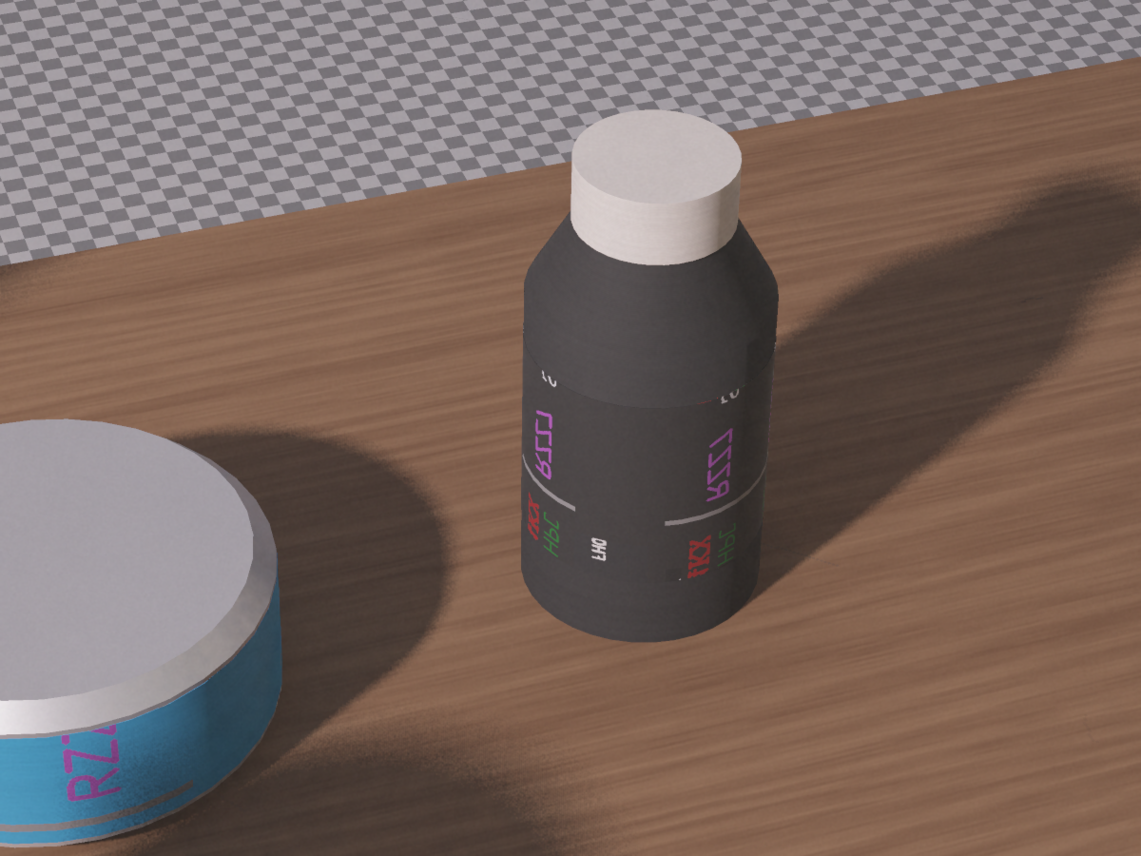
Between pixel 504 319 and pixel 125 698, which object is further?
pixel 504 319

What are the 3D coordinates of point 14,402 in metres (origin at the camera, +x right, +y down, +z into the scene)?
(-0.114, -0.005, 0.668)

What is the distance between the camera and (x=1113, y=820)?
0.58 metres

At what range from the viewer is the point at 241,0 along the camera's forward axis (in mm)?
2409

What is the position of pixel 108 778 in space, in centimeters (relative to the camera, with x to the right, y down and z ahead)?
(-7.9, 6.0, 55.8)

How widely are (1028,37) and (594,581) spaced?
1.84m

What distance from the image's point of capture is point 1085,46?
93.74 inches

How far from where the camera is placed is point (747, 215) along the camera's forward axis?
28.61 inches

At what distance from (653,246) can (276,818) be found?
12.1 cm

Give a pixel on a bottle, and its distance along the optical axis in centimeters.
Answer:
(647, 387), 57.6 centimeters

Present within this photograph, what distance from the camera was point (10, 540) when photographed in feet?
1.90

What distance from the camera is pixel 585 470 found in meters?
0.59

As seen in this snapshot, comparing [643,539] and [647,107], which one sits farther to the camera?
[647,107]

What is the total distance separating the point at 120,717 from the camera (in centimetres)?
55.1

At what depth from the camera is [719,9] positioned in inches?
94.94

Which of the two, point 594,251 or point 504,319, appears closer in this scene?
point 594,251

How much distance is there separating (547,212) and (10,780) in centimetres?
22.3

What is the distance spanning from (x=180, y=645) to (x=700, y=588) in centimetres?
10.5
